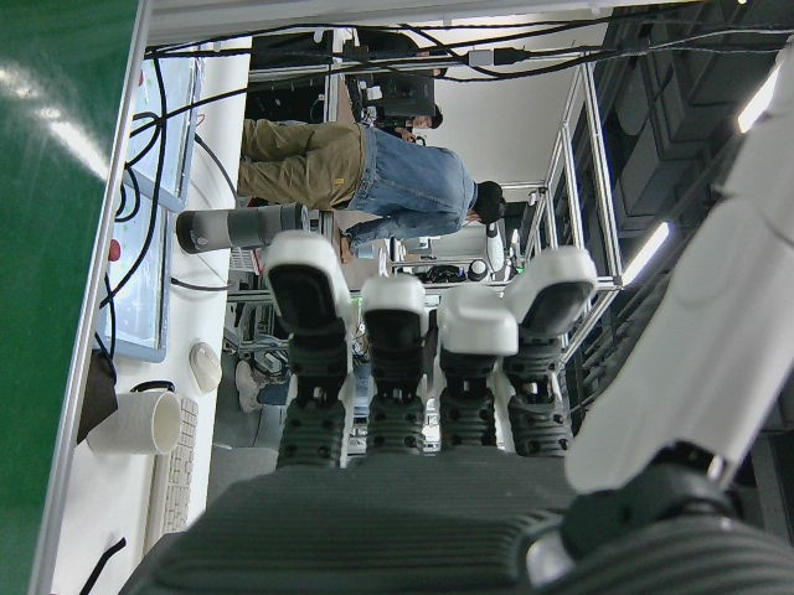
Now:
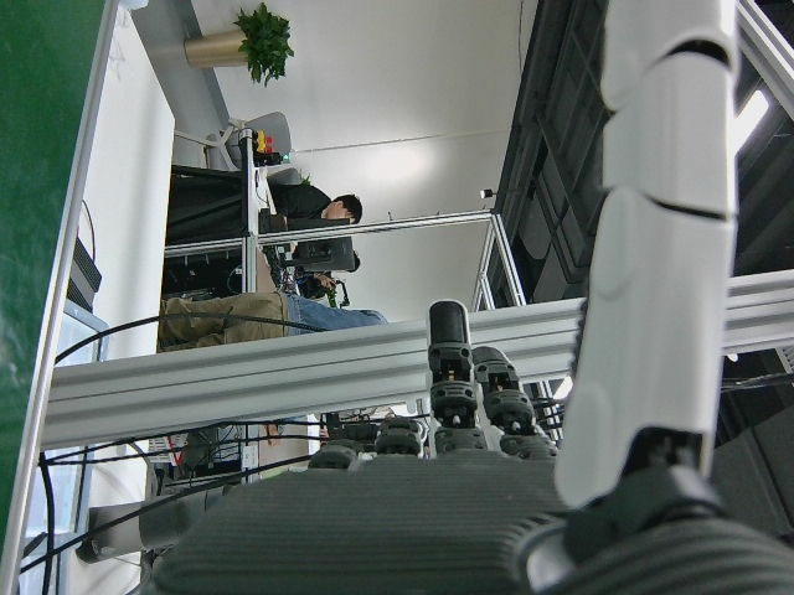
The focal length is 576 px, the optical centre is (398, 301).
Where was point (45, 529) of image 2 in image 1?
[155, 182]
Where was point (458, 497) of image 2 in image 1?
on the gripper
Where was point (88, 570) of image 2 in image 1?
[186, 260]
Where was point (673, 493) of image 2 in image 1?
on the gripper
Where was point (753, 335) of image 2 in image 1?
out of view
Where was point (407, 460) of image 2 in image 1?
on the gripper
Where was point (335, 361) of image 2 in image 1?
out of view
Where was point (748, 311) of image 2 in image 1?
out of view
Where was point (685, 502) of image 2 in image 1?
on the gripper
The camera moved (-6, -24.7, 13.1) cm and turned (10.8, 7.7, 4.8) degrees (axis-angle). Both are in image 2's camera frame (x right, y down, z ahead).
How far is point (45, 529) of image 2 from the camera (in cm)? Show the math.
Same point in image 1: (155, 182)
Lens distortion: small
Corrected for the turn = (155, 182) rotated by (-10.8, -7.7, -4.8) degrees = (58, 313)
Parallax in y = 313 - 529 = -216 px
Pixels from centre = 313 - 301 = 12 px
Depth = (focal length * move down - pixels from centre * move ahead) / parallax = (576 * (-24.7) - 12 * 13.1) / (-216) = (-14227.2 - 157.2) / (-216) = -14384.4 / (-216) = 66.6 cm
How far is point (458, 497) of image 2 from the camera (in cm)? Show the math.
Same point in image 1: it moves with the camera, so can't triangulate
Estimated depth: about 11.9 cm
